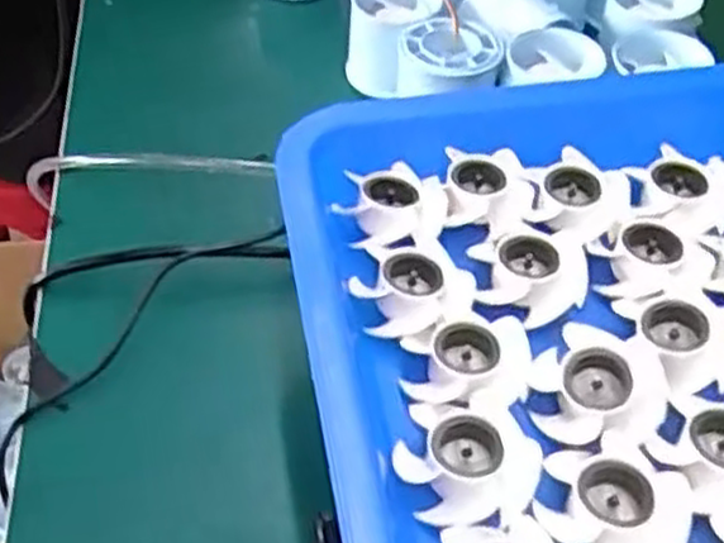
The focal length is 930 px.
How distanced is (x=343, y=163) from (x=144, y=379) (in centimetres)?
13.1

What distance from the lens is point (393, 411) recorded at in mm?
318

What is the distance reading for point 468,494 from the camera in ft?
0.949

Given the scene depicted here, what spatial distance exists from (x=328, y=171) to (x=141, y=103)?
323 millimetres

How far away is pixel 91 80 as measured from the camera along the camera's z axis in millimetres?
668

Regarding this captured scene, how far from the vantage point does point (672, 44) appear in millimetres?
516

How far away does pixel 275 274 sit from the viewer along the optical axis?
0.447 m

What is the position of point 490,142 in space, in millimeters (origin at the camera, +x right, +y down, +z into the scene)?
(54, -54, 394)

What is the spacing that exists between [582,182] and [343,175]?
0.318 ft

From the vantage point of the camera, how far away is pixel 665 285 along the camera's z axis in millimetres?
344

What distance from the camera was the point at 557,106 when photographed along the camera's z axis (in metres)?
0.395

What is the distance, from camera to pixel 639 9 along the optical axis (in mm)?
543

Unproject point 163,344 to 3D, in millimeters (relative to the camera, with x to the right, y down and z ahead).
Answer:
(-90, 33, 422)

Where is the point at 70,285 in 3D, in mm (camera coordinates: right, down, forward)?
(-139, 7, 440)

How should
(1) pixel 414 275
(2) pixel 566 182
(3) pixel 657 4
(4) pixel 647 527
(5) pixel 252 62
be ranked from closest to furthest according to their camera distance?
1. (4) pixel 647 527
2. (1) pixel 414 275
3. (2) pixel 566 182
4. (3) pixel 657 4
5. (5) pixel 252 62

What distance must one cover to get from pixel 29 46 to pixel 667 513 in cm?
66.8

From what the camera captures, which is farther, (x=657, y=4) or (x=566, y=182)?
(x=657, y=4)

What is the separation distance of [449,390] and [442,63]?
0.229m

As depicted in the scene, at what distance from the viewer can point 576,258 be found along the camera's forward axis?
35.2 centimetres

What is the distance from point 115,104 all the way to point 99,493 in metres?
0.367

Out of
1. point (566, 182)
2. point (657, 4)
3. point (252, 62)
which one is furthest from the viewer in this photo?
point (252, 62)

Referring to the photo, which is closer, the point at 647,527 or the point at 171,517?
the point at 647,527

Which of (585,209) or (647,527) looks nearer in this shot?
(647,527)
